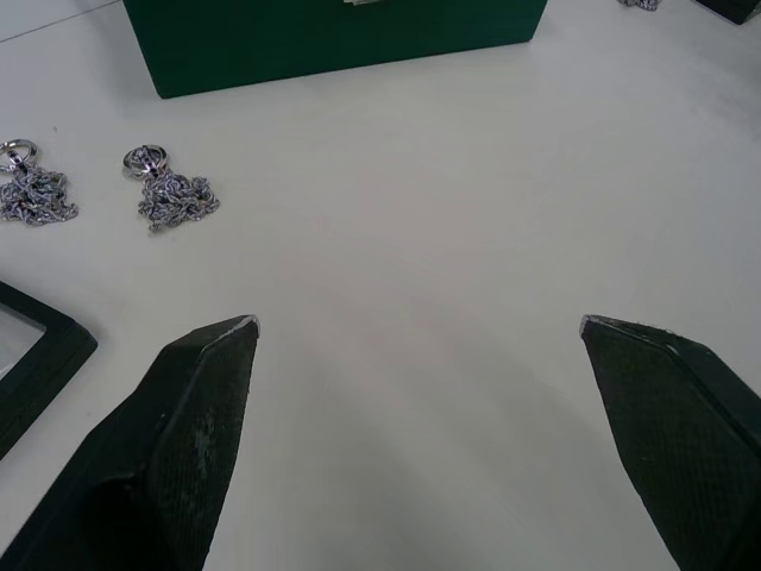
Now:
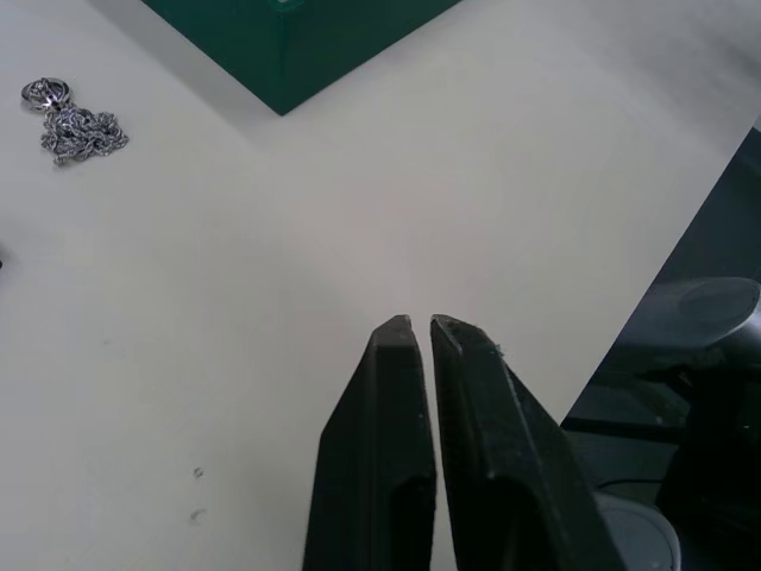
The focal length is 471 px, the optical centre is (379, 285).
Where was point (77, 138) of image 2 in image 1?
[172, 204]
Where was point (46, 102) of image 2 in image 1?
[145, 169]
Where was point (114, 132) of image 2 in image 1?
[207, 197]
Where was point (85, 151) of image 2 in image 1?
[178, 217]
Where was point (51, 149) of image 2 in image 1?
[147, 215]
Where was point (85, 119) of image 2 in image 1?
[180, 185]
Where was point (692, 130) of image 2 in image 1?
out of view
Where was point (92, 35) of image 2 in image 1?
[189, 102]
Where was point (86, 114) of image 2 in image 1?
[181, 180]
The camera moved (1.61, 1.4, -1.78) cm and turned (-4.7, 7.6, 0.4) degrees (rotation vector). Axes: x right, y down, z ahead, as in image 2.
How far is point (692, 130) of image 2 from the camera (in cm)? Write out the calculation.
In image 1: out of view, so can't triangulate
Estimated depth ≈ 29.2 cm
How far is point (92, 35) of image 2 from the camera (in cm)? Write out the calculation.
In image 1: (189, 102)
Lens distortion: small
Corrected for the turn = (189, 102) rotated by (4.7, -7.6, -0.4) degrees = (101, 43)
Shift in x = 101 - 92 = 9 px, too small to triangulate
Estimated depth ≈ 23.2 cm
